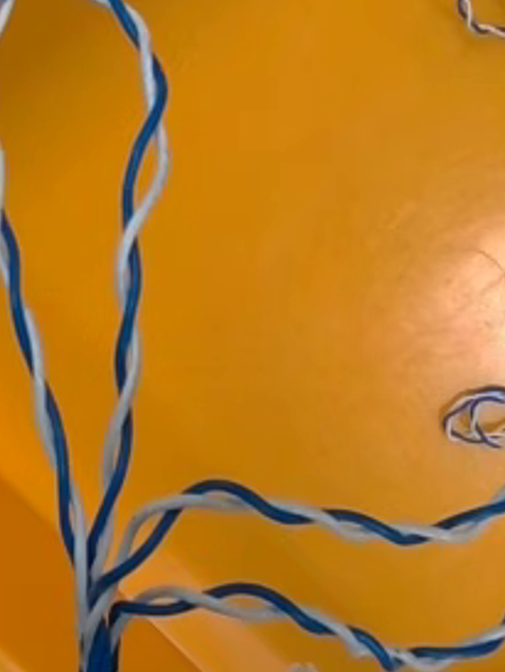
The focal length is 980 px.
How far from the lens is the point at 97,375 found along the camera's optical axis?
0.277m

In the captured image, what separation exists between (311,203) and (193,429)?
0.242 ft

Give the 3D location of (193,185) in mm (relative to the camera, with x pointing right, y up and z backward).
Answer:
(-16, 41, -264)

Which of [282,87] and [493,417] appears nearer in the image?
[282,87]

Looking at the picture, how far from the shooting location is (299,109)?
0.860ft

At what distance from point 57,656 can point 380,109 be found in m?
0.167

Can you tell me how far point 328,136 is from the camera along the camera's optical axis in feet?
0.873

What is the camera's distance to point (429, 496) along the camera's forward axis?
307 mm

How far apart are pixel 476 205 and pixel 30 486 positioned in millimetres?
150

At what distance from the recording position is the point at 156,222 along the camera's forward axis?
0.266 metres

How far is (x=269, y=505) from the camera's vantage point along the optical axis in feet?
0.970

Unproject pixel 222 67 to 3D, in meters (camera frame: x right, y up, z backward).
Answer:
(-0.008, 0.071, -0.256)

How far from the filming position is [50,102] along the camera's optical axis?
251mm

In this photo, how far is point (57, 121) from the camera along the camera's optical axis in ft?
0.829

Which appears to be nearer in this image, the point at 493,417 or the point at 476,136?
the point at 476,136

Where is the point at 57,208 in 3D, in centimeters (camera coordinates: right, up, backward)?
(-5.3, 3.5, -26.0)

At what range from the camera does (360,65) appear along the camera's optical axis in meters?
0.261

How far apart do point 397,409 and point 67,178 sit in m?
0.118

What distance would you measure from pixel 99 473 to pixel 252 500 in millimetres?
46

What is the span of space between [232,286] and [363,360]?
0.045m
